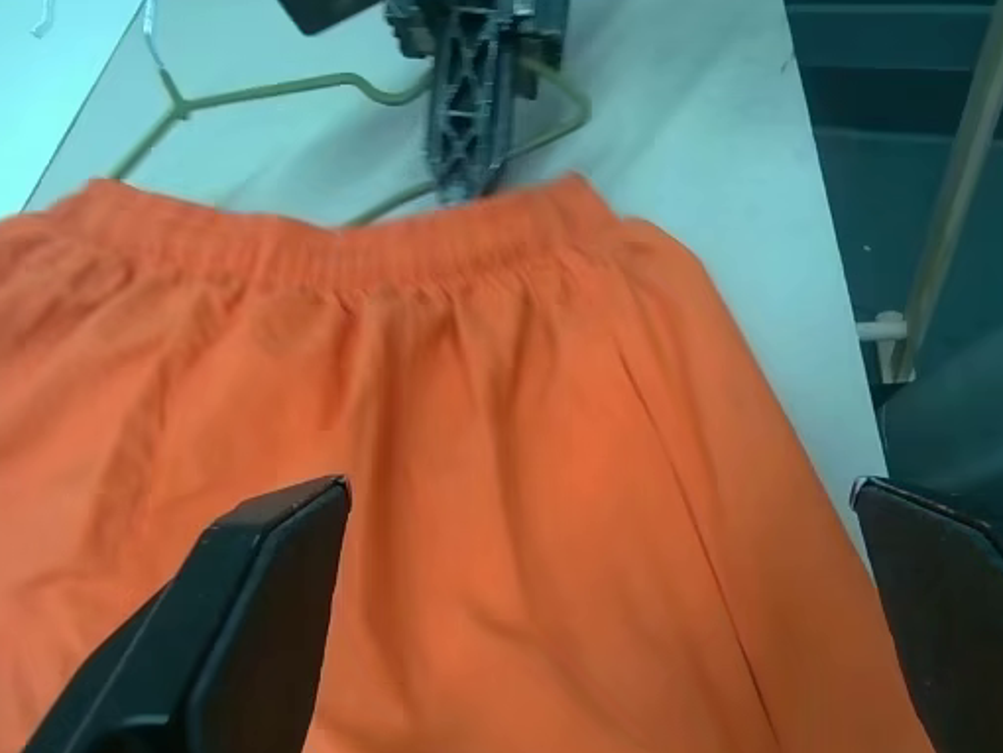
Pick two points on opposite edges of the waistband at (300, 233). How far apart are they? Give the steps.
True span ≈ 19.8 cm
Edges: (79, 236), (603, 230)
Span in pixels = √((603 - 79)² + (236 - 230)²) = 524 px
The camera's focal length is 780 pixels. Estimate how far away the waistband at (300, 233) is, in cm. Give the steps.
Depth = focal length × true span / span in pixels = 780 × 19.8 / 524 = 29.5 cm
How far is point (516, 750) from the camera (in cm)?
20.7
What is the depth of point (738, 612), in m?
0.213
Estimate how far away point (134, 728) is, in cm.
5.9
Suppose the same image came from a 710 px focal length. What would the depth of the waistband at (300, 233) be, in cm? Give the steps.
Depth = focal length × true span / span in pixels = 710 × 19.8 / 524 = 26.8 cm
